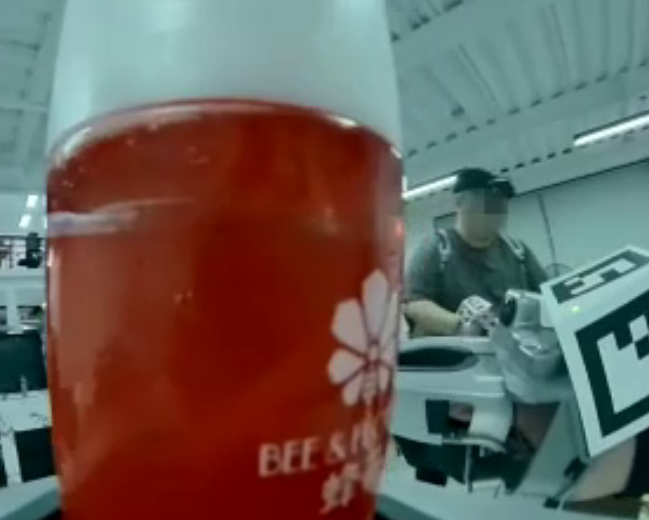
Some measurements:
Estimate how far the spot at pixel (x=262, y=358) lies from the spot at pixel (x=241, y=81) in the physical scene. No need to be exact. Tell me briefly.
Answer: Roughly 0.05 m in a straight line.
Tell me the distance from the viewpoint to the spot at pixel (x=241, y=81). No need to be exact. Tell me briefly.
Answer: Maybe 0.06 m.
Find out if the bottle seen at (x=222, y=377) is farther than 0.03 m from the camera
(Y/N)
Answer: Y
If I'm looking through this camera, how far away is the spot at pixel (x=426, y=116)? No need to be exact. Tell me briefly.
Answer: Around 3.49 m.
